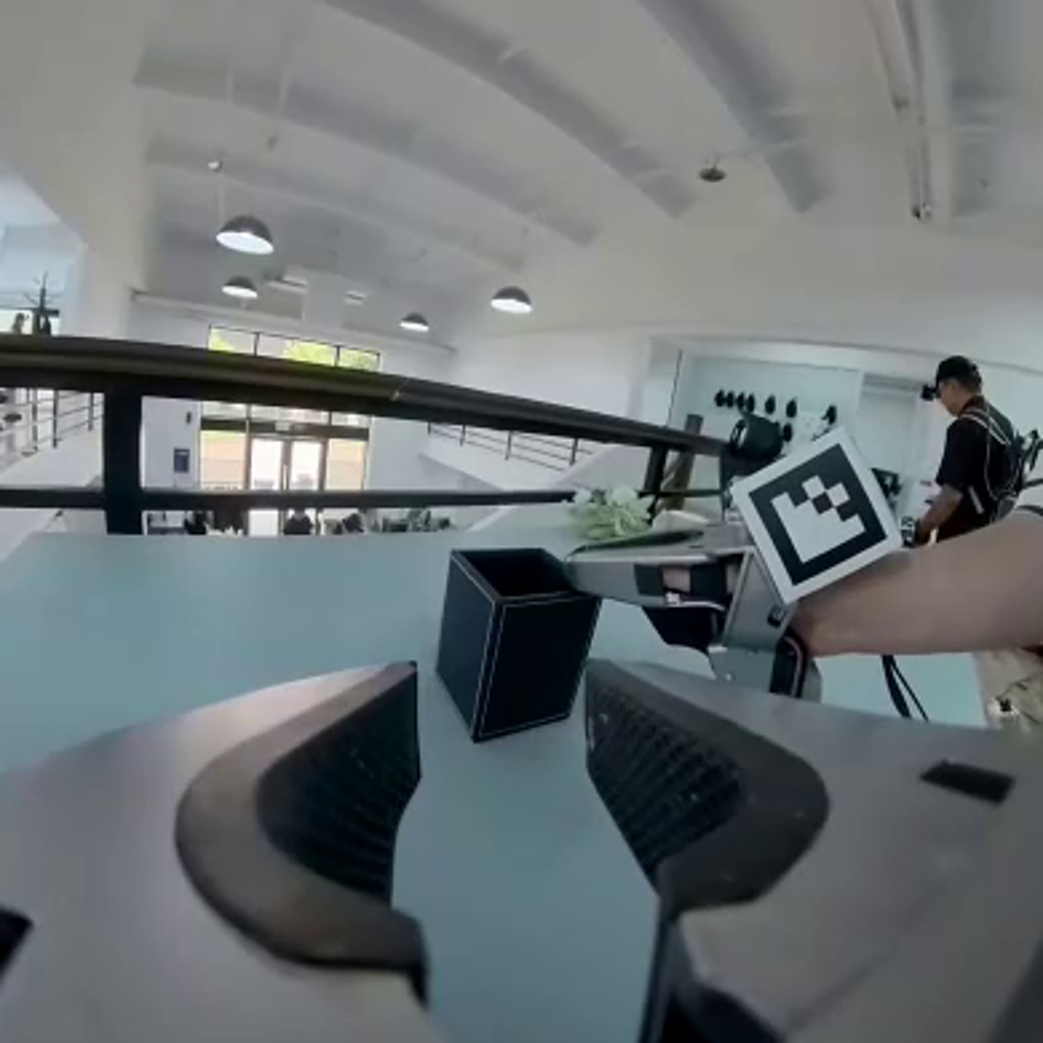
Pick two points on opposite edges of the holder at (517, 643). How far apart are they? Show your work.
Physical span ~ 15.7 cm
Edges: (503, 737), (530, 549)
Span in the image = sqrt((530 - 503)**2 + (737 - 549)**2) = 190 px
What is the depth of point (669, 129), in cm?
303.6
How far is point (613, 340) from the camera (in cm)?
569.6
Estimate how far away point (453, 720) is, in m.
0.291
